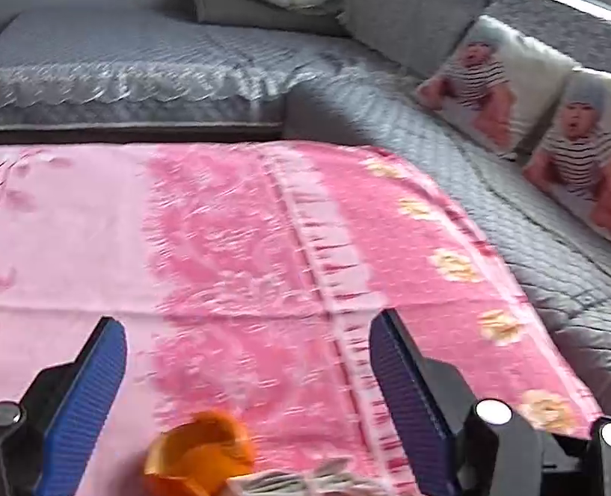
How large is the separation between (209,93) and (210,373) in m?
1.067

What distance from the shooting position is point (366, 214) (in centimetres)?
45.7

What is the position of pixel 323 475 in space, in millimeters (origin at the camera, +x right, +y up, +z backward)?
(12, -120, -222)

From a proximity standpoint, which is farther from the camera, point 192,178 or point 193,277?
point 192,178

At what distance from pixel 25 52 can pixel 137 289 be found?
1177 mm

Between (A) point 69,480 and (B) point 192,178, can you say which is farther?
(B) point 192,178

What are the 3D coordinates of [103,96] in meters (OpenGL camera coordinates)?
(-0.527, 0.396, -1.079)

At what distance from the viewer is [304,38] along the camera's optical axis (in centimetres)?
174.9

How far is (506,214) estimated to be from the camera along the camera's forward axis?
0.836 meters

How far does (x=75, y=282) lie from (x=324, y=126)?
0.915 metres

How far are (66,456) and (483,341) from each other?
1.084ft

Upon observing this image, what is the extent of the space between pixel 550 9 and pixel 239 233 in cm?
139.8

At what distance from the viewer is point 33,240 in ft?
1.084

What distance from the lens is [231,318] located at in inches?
12.71

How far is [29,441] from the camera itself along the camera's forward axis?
0.069 meters

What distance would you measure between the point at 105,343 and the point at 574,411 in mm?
344

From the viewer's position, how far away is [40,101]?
1.009 meters

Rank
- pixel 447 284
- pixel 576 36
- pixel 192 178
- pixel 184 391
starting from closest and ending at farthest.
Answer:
pixel 184 391 → pixel 447 284 → pixel 192 178 → pixel 576 36

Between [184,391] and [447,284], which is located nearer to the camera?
[184,391]

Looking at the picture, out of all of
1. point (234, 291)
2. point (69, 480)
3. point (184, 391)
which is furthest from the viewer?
point (234, 291)

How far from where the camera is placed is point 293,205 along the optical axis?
44.4 cm

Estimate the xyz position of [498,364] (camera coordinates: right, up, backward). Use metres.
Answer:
(0.151, -0.092, -0.328)

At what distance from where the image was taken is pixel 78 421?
83 mm
